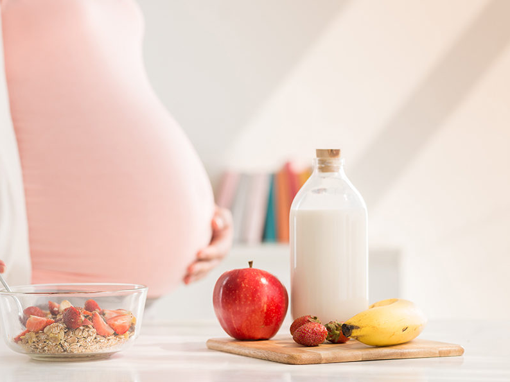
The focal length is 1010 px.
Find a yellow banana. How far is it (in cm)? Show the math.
Pixel: (386, 323)
Edges: (342, 330), (425, 317)
Size in the image = √((425 - 342)² + (330 - 317)²) = 84 px
Physical size ≈ 9.1 cm
Depth = focal length · physical size / size in the image = 1010 · 9.1 / 84 = 109.4 cm
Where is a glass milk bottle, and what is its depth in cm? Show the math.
Pixel: (329, 244)
Edges: (327, 150), (330, 320)
Size in the image = √((330 - 327)² + (320 - 150)²) = 170 px
Physical size ≈ 19.3 cm
Depth = focal length · physical size / size in the image = 1010 · 19.3 / 170 = 114.7 cm
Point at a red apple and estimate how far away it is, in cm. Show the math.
Pixel: (250, 303)
Edges: (218, 279), (280, 327)
Size in the image = √((280 - 218)² + (327 - 279)²) = 78 px
Physical size ≈ 8.9 cm
Depth = focal length · physical size / size in the image = 1010 · 8.9 / 78 = 115.2 cm
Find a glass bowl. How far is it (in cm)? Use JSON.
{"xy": [73, 325], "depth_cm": 103.1}
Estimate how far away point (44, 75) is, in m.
1.640
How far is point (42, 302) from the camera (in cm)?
103.6
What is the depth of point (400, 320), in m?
1.083
